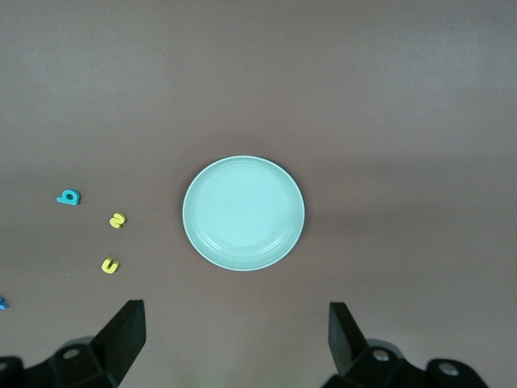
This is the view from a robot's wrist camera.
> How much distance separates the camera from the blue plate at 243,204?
52.6 centimetres
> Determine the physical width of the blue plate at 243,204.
19.8 centimetres
